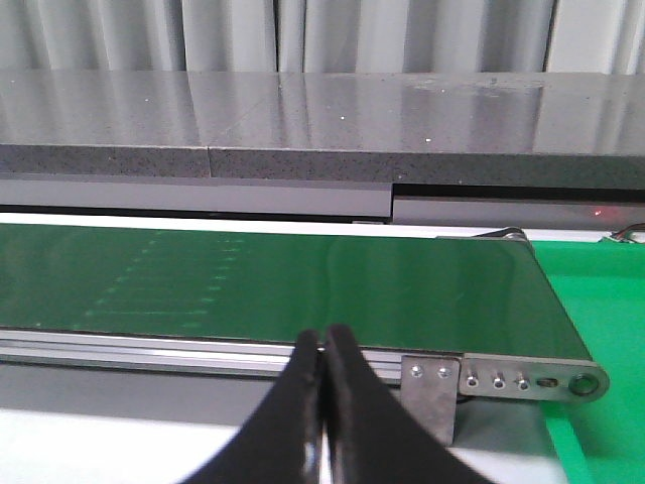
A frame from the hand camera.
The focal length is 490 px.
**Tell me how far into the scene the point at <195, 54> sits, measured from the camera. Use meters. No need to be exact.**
around 1.18 m

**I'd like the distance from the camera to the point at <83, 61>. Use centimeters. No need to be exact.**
around 125 cm

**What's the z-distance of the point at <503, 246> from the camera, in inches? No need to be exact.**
around 16 in

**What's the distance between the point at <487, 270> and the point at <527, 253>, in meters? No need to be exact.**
around 0.05 m

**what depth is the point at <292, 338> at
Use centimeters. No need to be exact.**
around 31 cm

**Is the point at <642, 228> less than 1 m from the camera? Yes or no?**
yes

